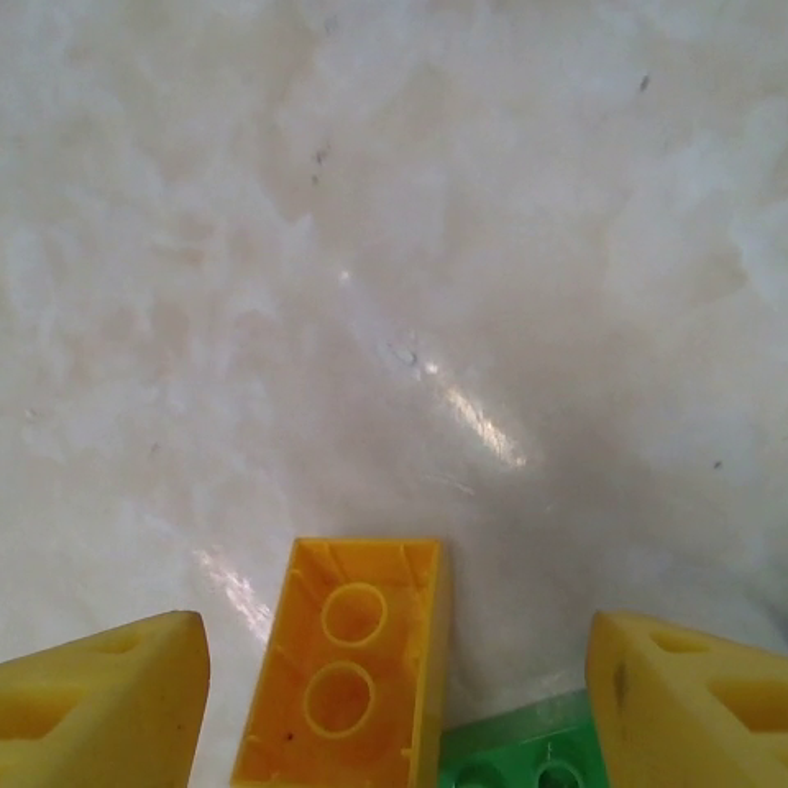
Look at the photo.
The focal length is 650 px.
Looking from the camera, on which side of the green brick located at (522, 759) would you find the upturned yellow-orange brick located at (342, 670), left or right?
Answer: left
From the camera's view, which of the two is not the leftmost: the green brick located at (522, 759) or the upturned yellow-orange brick located at (342, 670)?
Answer: the green brick
